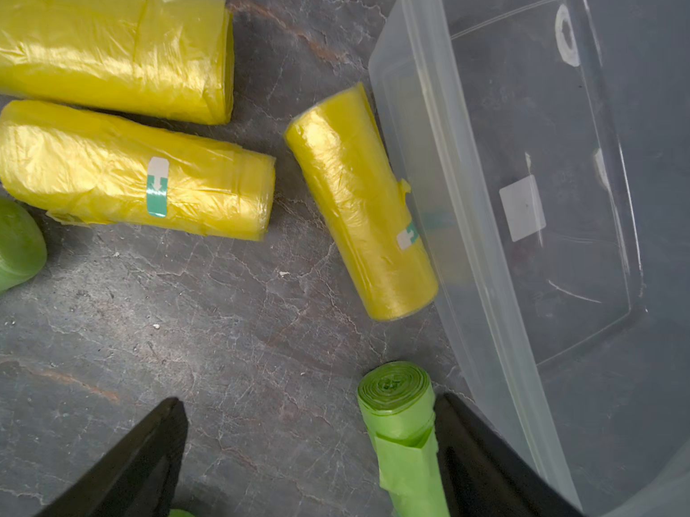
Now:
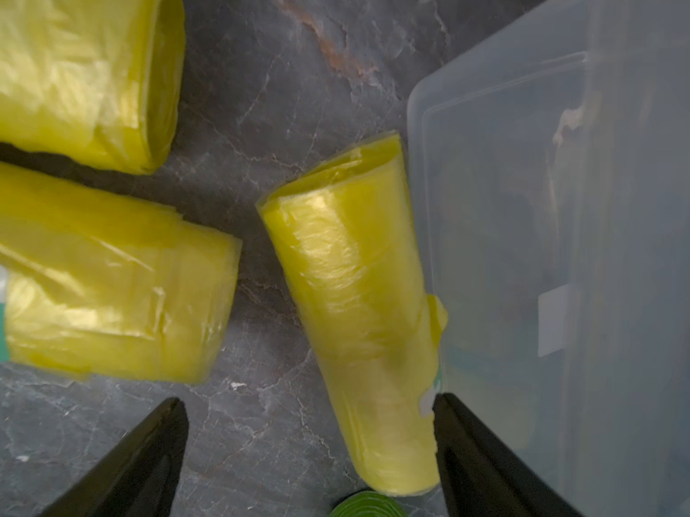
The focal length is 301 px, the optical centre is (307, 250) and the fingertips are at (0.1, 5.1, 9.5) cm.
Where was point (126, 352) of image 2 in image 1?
[222, 204]
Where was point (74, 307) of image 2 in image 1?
[198, 177]
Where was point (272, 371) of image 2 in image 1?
[306, 262]
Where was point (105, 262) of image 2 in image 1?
[209, 157]
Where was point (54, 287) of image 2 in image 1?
[188, 168]
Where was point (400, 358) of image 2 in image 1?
[376, 207]
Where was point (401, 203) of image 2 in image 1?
[361, 111]
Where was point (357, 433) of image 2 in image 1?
[362, 273]
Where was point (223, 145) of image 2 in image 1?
[259, 113]
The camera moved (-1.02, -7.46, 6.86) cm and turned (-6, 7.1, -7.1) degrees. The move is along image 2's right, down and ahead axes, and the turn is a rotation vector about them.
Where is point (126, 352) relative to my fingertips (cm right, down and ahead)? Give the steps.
Same point in image 1: (222, 204)
Lens distortion: small
Corrected for the turn = (222, 204) rotated by (6, -7.1, 7.1) degrees = (186, 155)
Shift in y = 155 − 352 = -197 px
Pixels from centre = 155 − 250 = -95 px
Depth = (focal length × move down − pixels from centre × move ahead) / shift = (301 × (-7.46) − (-95) × 6.86) / (-197) = (-2245.46 − (-651.7)) / (-197) = -1593.76 / (-197) = 8.1 cm
Right of the camera ≈ -4.9 cm
Down from the camera ≈ 2.6 cm
From the fingertips = (right, down, depth) − fingertips = (-4.9, 2.6, 8.1) − (0.1, 5.1, 9.5) = (-5.0, -2.5, -1.4) cm
Between the fingers? no
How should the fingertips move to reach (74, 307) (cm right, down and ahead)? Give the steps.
Same point in image 1: (198, 177)
Lens distortion: small
Corrected for the turn = (198, 177) rotated by (6, -7.1, 7.1) degrees = (162, 121)
Shift in y = 121 − 307 = -186 px
Pixels from centre = 121 − 250 = -129 px
Depth = (focal length × move down − pixels from centre × move ahead) / shift = (301 × (-7.46) − (-129) × 6.86) / (-186) = (-2245.46 − (-884.94)) / (-186) = -1360.52 / (-186) = 7.3 cm
Right of the camera = (x − centre x) × depth / focal length = (74 − 307) × 7.3 / 301 = -5.7 cm
Down from the camera = (y − centre y) × depth / focal length = (307 − 250) × 7.3 / 301 = 1.4 cm
From the fingertips = (right, down, depth) − fingertips = (-5.7, 1.4, 7.3) − (0.1, 5.1, 9.5) = (-5.8, -3.7, -2.2) cm
Between the fingers? no
